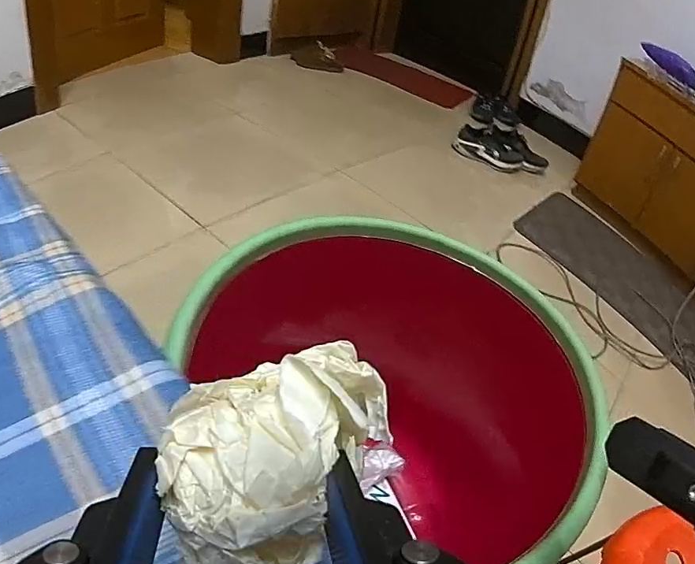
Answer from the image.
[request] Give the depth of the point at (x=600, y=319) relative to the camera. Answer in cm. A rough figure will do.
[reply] 122 cm
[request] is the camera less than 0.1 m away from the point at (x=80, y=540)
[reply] yes
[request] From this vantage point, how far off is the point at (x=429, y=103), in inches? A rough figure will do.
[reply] 82 in
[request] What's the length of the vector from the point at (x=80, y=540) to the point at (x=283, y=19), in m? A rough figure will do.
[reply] 2.47 m
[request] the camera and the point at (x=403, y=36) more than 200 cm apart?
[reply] yes
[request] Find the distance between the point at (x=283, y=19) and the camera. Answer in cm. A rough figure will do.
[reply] 213 cm
